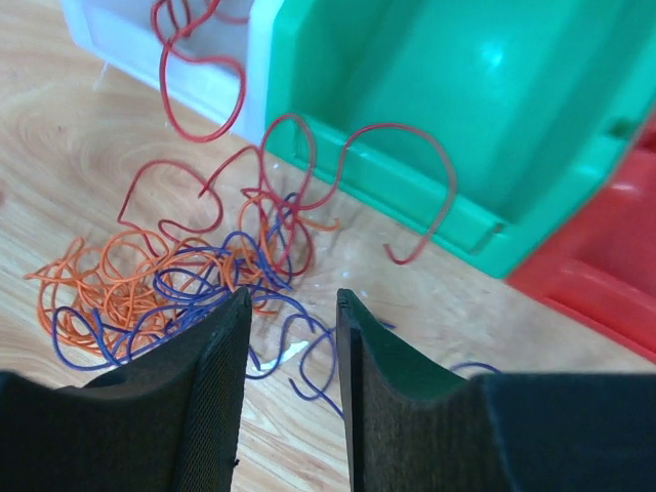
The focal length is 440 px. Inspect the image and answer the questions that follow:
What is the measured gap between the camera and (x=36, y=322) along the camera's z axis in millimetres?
262

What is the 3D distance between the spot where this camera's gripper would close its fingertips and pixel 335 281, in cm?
8.2

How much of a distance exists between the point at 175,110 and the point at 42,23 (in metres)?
0.109

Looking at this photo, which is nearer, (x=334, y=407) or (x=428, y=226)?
(x=428, y=226)

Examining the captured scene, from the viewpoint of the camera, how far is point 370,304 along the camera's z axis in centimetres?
22.6

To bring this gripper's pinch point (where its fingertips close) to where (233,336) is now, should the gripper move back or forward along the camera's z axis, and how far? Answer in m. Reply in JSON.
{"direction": "back", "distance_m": 0.034}

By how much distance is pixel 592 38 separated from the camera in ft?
0.674

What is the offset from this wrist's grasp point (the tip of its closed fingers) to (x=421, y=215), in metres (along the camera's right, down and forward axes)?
(0.050, -0.031, 0.033)

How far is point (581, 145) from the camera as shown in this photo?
0.145m

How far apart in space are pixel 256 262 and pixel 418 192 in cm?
9.9

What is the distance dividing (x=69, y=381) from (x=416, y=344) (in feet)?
0.674

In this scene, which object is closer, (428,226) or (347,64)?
(428,226)

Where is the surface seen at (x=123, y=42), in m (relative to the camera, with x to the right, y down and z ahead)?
(-0.099, -0.098, 0.207)

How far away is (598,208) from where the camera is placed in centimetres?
14.1

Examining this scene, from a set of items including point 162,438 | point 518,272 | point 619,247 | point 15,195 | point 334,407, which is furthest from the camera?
point 15,195

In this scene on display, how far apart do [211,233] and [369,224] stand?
0.285 ft

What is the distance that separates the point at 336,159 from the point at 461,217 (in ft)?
0.183

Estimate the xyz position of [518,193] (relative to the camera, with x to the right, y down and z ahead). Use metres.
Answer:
(0.086, -0.024, 0.202)

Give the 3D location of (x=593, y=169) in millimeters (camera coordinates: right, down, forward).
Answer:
(81, -23, 137)

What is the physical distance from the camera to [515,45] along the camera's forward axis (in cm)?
21.2

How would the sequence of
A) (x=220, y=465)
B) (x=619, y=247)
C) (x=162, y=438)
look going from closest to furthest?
(x=162, y=438), (x=220, y=465), (x=619, y=247)

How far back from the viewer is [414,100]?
22.0 centimetres

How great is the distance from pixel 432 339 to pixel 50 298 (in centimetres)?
22.4

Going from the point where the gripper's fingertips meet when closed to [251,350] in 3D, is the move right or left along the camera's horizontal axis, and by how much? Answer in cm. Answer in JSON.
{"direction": "left", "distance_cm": 3.0}

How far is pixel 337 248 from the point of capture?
0.229 meters

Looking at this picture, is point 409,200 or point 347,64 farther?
point 347,64

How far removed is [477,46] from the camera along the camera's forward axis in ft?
0.705
